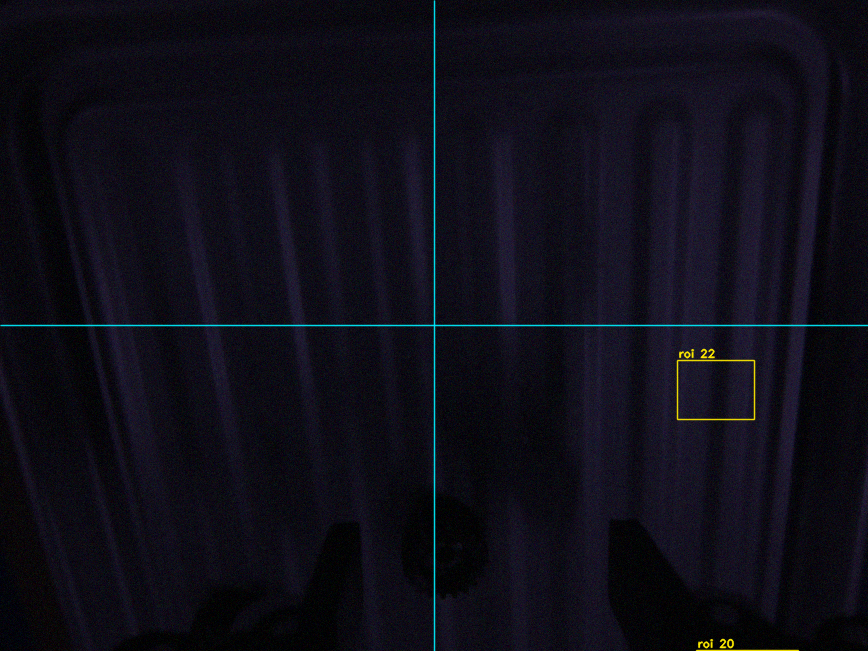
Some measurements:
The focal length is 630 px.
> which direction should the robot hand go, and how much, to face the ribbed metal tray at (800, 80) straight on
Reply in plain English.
6.7 centimetres right and 11.4 centimetres up in the tool frame.
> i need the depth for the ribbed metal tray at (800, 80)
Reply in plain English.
13.5 centimetres or so.
